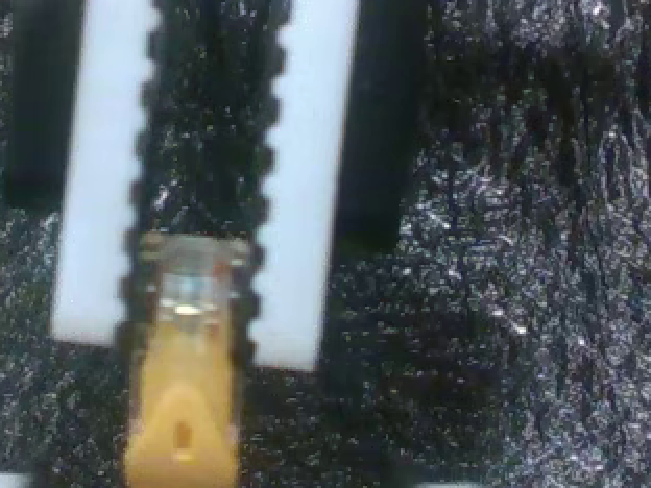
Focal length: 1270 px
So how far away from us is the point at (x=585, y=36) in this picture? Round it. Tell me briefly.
Roughly 0.38 m.
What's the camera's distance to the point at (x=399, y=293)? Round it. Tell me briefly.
Somewhere near 0.38 m.
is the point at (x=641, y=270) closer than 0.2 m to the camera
No
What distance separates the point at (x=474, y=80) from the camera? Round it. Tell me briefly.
Maybe 0.38 m.
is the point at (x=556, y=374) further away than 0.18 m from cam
Yes
